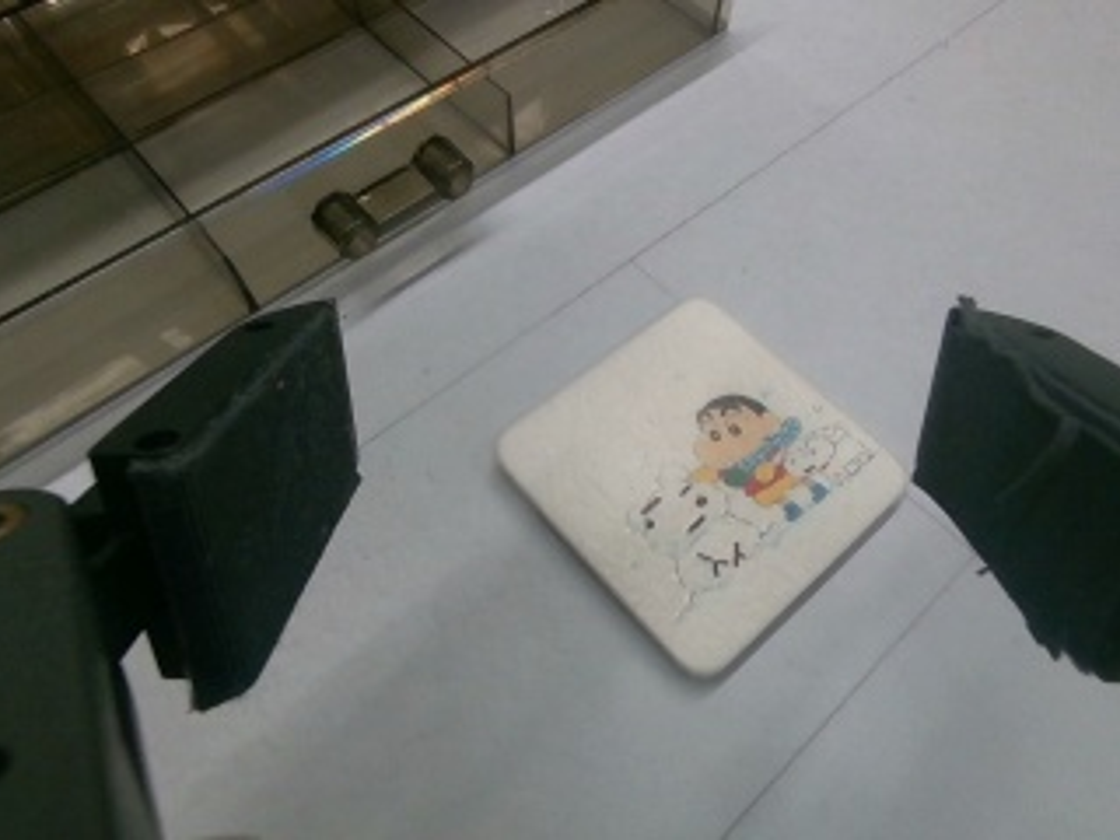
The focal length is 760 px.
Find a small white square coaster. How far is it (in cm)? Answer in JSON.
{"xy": [694, 467], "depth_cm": 14.2}
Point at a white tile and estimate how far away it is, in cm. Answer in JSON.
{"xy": [981, 743], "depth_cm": 12.2}
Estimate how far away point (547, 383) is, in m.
0.155
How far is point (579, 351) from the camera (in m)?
0.159
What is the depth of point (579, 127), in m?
0.193
